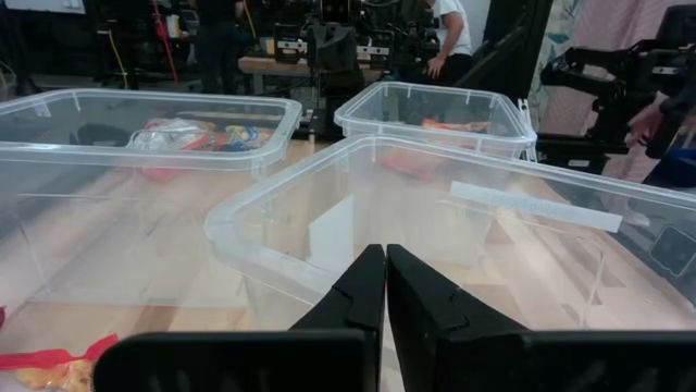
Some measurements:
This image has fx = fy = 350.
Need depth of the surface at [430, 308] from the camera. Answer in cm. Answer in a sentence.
The depth of the surface at [430, 308] is 6.6 cm.
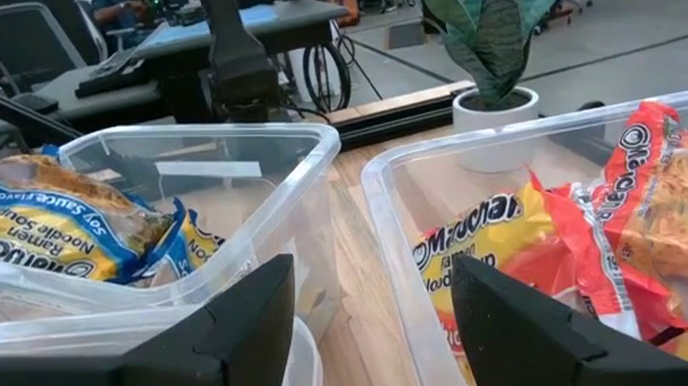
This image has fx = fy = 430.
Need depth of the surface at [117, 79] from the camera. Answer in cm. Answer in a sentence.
The depth of the surface at [117, 79] is 90.4 cm.
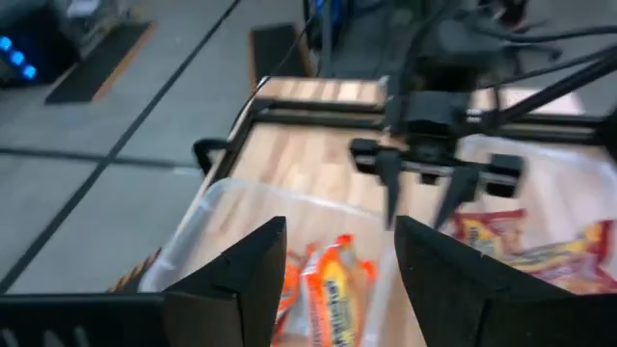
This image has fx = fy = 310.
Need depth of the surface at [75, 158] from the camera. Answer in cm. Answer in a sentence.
The depth of the surface at [75, 158] is 203.3 cm.
